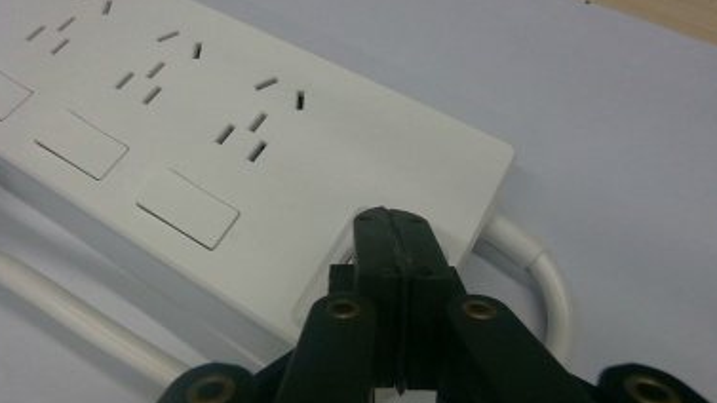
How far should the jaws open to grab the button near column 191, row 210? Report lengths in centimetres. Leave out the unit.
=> 1.4
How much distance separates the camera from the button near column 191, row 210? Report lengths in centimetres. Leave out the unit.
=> 12.1
